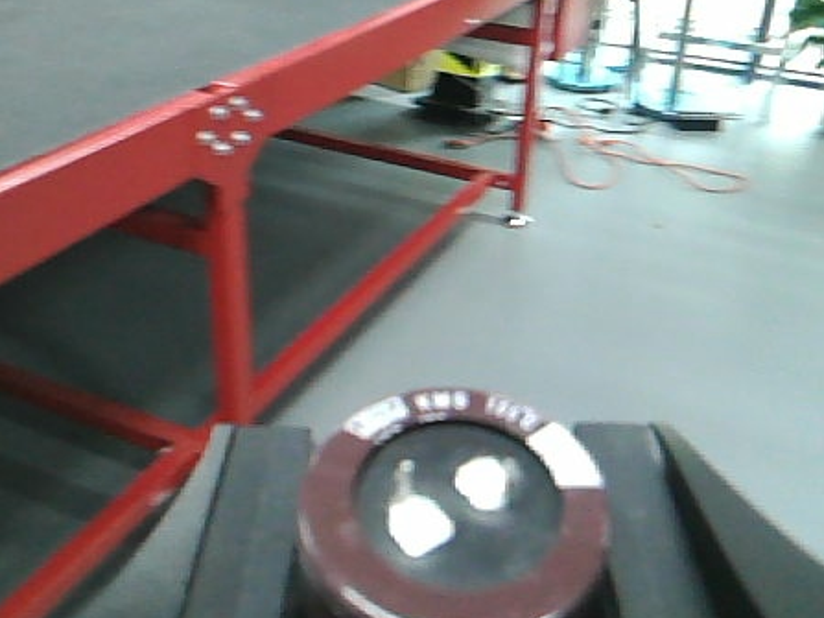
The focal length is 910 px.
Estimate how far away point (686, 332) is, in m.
2.088
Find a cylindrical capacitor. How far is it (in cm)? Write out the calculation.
Location: (454, 511)
Endpoints: (301, 551), (605, 551)
Apparent size = 605 − 301 = 304 px
Actual size ≈ 3.0 cm
Depth = focal length × actual size / apparent size = 910 × 3.0 / 304 = 9.0 cm
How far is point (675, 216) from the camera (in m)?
2.617
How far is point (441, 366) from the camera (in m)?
1.956
